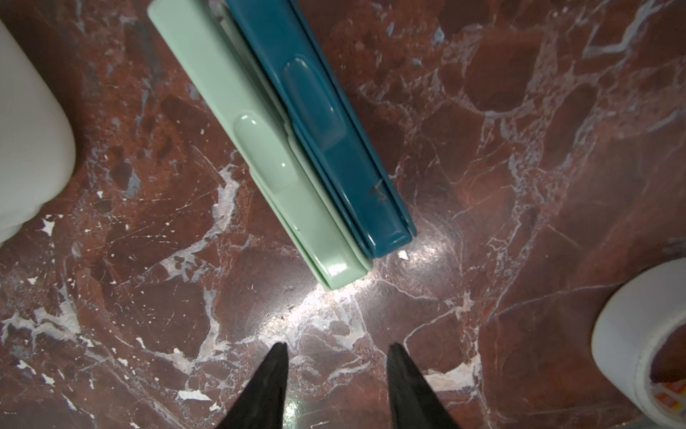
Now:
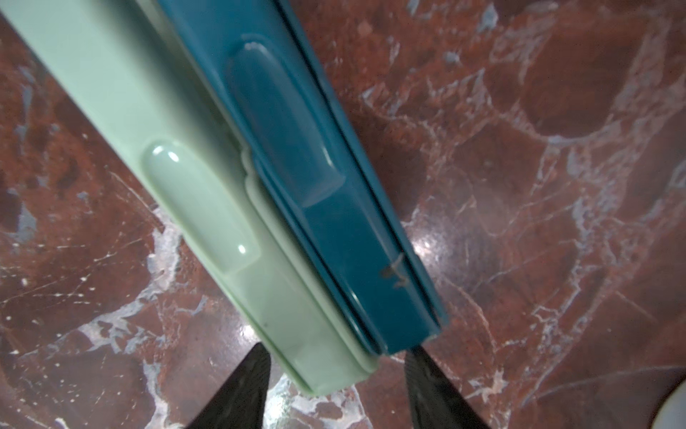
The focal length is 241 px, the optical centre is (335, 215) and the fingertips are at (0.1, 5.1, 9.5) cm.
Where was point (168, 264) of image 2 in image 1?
[226, 211]
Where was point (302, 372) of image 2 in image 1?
[321, 268]
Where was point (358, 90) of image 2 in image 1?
[356, 85]
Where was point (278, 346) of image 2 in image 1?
[305, 247]
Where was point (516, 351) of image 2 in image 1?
[478, 275]
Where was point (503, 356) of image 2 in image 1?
[469, 279]
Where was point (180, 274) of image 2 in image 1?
[234, 218]
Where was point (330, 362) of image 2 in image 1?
[340, 261]
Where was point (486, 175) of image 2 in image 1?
[444, 140]
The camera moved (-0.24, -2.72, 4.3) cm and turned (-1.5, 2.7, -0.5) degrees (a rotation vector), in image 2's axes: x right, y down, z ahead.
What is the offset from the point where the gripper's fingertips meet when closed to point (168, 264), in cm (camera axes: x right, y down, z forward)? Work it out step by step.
Match in image 1: (226, 211)
Lens distortion: small
Corrected for the turn = (226, 211) rotated by (1.5, -2.7, 0.5) degrees = (212, 203)
Parallax in y = 203 - 264 = -61 px
Pixels from centre = 203 - 215 = -12 px
Depth = (focal length × move down - pixels from centre × move ahead) / parallax = (241 × (-2.72) - (-12) × 4.3) / (-61) = (-655.52 - (-51.6)) / (-61) = -603.92 / (-61) = 9.9 cm
Right of the camera = (x - centre x) × depth / focal length = (168 - 335) × 9.9 / 241 = -6.9 cm
Down from the camera = (y - centre y) × depth / focal length = (264 - 215) × 9.9 / 241 = 2.0 cm
From the fingertips = (right, down, depth) - fingertips = (-6.9, 2.0, 9.9) - (0.1, 5.1, 9.5) = (-7.0, -3.1, 0.4) cm
Is that point where the fingertips would close? no
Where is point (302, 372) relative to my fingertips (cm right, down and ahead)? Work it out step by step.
Match in image 1: (321, 268)
Lens distortion: small
Corrected for the turn = (321, 268) rotated by (1.5, -2.7, 0.5) degrees = (309, 261)
Parallax in y = 261 - 372 = -111 px
Pixels from centre = 261 - 215 = 46 px
Depth = (focal length × move down - pixels from centre × move ahead) / parallax = (241 × (-2.72) - 46 × 4.3) / (-111) = (-655.52 - 197.8) / (-111) = -853.32 / (-111) = 7.7 cm
Right of the camera ≈ -1.1 cm
Down from the camera ≈ 4.7 cm
From the fingertips = (right, down, depth) - fingertips = (-1.1, 4.7, 7.7) - (0.1, 5.1, 9.5) = (-1.2, -0.4, -1.8) cm
Is that point where the fingertips would close? maybe
